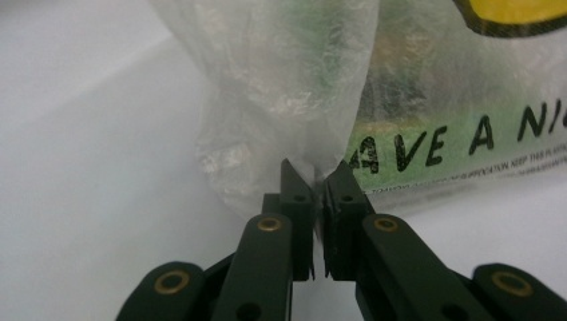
Checking: how far is point 139,252 from my camera right now?
Options: 7.4cm | 13.0cm
Answer:
13.0cm
Checking: how far is point 133,276 from my camera right now?
Options: 21.7cm | 12.6cm | 37.3cm
Answer:
12.6cm
Checking: how far is point 59,62 from my camera right now?
Options: 18.0cm | 29.8cm
Answer:
18.0cm
Checking: how far is point 31,150 from my camera right now?
Options: 15.1cm | 10.8cm
Answer:
15.1cm
Checking: how far is point 58,22 from my camera right now?
Options: 19.8cm | 9.5cm
Answer:
19.8cm
Checking: how far is point 482,253 from my camera right now?
Options: 7.8cm | 13.8cm
Answer:
13.8cm
